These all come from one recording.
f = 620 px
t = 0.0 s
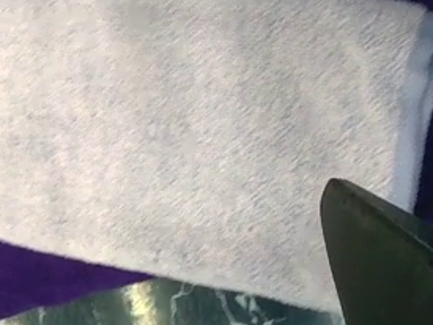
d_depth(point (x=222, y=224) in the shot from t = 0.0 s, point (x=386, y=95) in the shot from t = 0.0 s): 3.9 centimeters.
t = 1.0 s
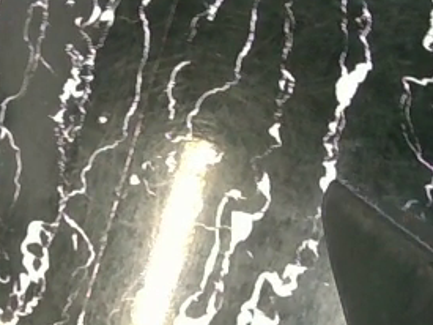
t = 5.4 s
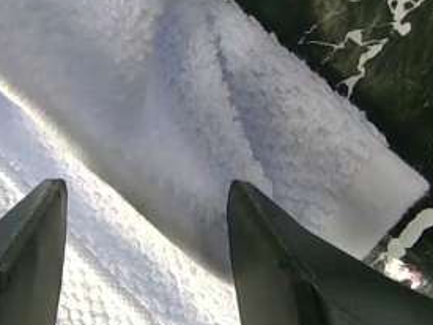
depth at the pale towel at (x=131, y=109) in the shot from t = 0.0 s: 23.7 centimeters.
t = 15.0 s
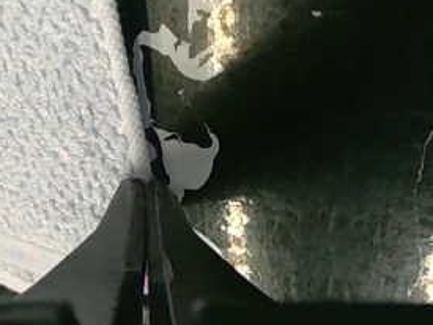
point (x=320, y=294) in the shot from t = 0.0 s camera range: 24.1 centimeters.
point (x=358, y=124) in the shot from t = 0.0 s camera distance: 21.7 centimeters.
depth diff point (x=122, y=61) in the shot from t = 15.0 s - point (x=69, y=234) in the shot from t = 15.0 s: -4.2 centimeters.
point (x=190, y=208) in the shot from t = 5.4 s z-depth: 14.9 centimeters.
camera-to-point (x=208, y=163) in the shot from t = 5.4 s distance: 15.5 centimeters.
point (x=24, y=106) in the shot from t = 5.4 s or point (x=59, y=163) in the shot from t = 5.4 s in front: Point (x=24, y=106) in the shot from t = 5.4 s.
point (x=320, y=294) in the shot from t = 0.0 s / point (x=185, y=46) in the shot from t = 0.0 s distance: 10.6 centimeters.
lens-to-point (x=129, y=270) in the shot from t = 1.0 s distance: 42.4 centimeters.
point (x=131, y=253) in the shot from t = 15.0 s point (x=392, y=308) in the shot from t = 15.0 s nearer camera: Point (x=392, y=308) in the shot from t = 15.0 s.
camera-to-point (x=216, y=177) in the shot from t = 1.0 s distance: 40.2 centimeters.
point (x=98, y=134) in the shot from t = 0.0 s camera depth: 24.4 centimeters.
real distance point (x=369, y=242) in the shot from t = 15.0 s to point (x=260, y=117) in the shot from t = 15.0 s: 3.6 centimeters.
